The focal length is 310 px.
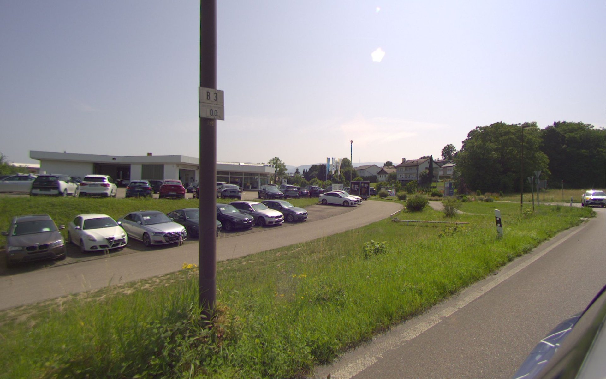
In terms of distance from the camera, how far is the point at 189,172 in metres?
55.6

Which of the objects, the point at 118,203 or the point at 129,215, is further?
the point at 118,203

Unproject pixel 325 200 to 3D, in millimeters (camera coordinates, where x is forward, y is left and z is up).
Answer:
(35578, -3073, -1546)

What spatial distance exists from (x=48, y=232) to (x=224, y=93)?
1448 cm

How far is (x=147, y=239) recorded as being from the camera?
608 inches

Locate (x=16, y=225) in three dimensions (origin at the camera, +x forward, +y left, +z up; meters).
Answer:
(13.12, 11.83, -1.59)

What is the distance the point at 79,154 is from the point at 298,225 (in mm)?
47651

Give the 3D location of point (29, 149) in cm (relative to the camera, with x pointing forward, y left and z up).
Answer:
(4886, 4207, 539)

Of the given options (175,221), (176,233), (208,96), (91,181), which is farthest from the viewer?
(91,181)

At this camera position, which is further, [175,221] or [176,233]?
[175,221]

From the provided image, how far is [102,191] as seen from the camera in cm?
2076

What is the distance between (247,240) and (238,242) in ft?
2.02

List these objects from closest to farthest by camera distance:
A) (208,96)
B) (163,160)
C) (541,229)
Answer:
(208,96), (541,229), (163,160)

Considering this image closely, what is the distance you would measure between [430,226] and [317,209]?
12.6 meters

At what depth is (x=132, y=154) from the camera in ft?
173

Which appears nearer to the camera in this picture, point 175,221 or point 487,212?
point 175,221

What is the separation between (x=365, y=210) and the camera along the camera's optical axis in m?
30.0

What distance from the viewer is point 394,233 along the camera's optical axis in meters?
17.0

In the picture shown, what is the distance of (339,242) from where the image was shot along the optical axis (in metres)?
15.3

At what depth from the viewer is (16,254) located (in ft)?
38.9

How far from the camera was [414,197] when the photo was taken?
93.8 feet

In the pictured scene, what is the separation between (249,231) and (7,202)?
13.2m

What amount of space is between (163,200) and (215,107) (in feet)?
73.1
